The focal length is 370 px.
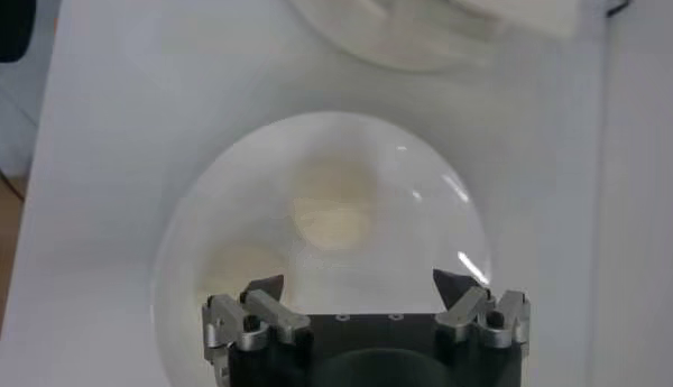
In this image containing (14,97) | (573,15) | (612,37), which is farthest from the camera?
(14,97)

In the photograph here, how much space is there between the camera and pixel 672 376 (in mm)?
370

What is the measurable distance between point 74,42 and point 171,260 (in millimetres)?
191

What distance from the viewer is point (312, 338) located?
15.0 centimetres

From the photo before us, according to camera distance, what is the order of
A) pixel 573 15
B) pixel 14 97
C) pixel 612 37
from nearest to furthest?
pixel 573 15 → pixel 612 37 → pixel 14 97

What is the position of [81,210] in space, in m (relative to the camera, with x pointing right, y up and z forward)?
(-0.200, -0.013, 0.292)

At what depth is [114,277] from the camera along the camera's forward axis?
29.6 centimetres

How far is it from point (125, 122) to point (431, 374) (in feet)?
0.975

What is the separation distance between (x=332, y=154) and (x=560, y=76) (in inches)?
12.48

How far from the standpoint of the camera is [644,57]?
0.438 metres

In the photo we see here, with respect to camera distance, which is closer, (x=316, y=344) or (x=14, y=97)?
(x=316, y=344)

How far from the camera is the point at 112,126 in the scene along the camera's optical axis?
0.301 m

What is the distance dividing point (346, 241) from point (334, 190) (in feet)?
0.163

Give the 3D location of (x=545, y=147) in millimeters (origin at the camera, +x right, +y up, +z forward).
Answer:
(250, 55, 434)

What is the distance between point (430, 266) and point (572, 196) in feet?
0.716

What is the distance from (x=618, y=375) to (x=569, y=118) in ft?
1.009

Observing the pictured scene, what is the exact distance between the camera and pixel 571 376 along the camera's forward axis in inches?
16.95

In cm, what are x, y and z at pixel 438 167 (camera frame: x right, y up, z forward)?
(9.9, 2.5, 35.9)

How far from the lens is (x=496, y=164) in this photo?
41.2cm

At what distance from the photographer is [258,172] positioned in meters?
0.318

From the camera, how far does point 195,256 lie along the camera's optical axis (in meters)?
0.301

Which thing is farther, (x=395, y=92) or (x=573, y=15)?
(x=395, y=92)

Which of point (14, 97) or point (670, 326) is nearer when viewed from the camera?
point (670, 326)
